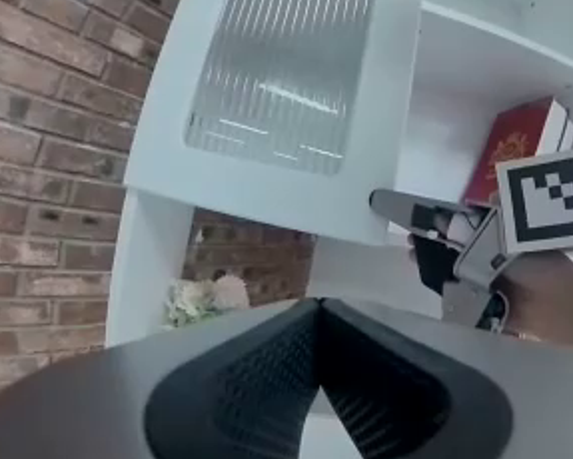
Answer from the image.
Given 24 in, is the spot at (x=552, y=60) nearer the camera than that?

Yes

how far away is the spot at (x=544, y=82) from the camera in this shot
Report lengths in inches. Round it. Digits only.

15

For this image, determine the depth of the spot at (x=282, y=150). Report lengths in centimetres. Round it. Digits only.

32

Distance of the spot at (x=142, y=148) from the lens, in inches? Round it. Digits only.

13

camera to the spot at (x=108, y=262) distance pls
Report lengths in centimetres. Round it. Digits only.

59

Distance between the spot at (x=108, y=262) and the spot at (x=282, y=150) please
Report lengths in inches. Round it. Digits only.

19

